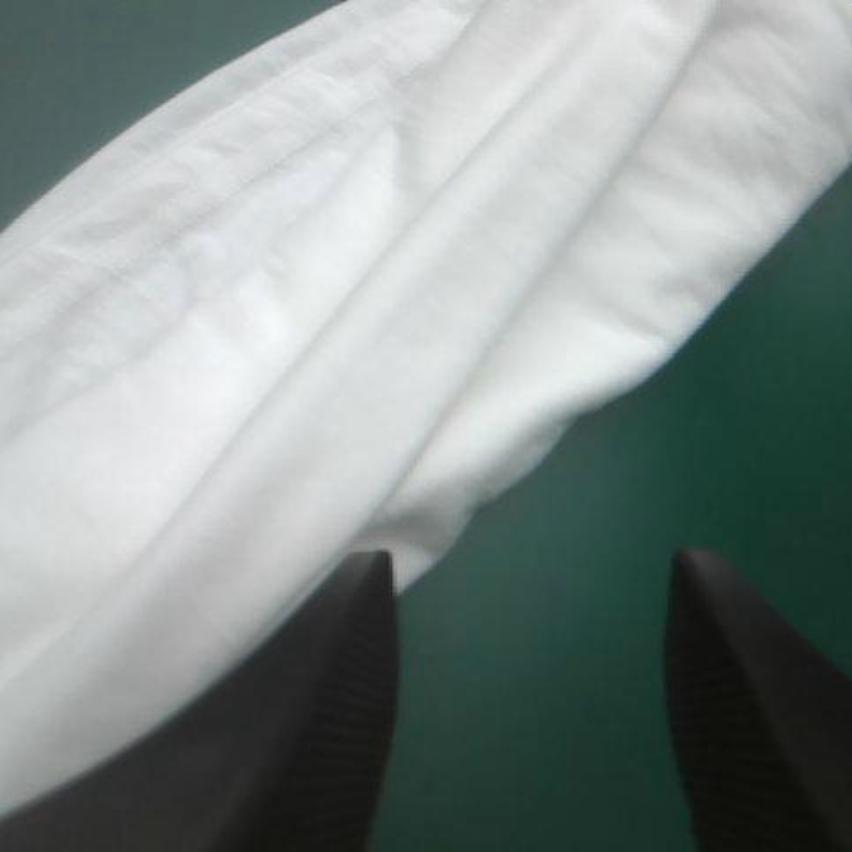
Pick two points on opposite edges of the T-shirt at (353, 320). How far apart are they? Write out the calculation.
True span ≈ 14.6 cm
Edge pixels: (195, 83), (477, 506)
Span in pixels = √((477 - 195)² + (506 - 83)²) = 508 px
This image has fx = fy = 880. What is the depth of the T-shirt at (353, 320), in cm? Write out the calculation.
Depth = focal length · true span / span in pixels = 880 · 14.6 / 508 = 25.3 cm
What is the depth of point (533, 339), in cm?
26.3
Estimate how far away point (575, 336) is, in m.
0.266
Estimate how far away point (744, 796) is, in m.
0.085
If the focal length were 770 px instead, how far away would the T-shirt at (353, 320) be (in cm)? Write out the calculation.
Depth = focal length · true span / span in pixels = 770 · 14.6 / 508 = 22.1 cm
